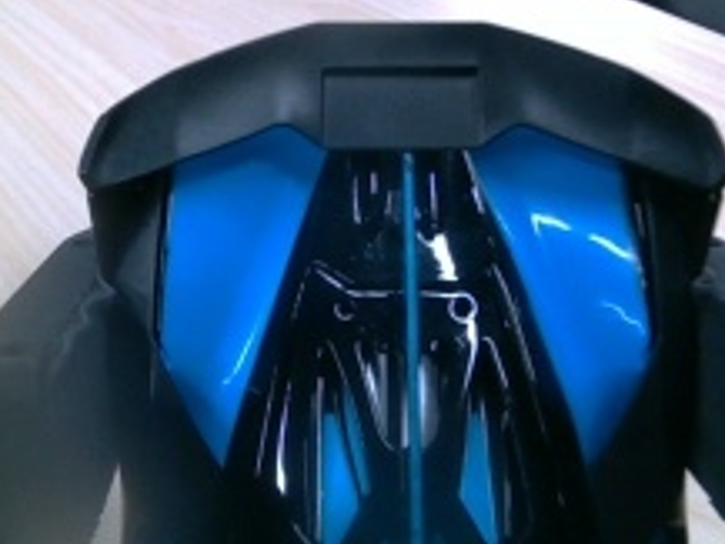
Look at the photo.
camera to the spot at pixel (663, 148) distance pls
I'd say 7.0cm.
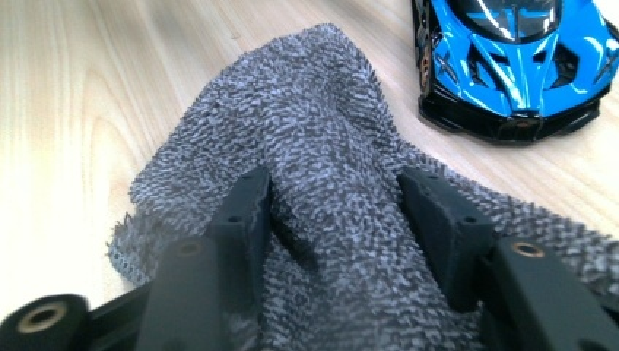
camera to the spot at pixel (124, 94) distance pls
I'd say 16.2cm.
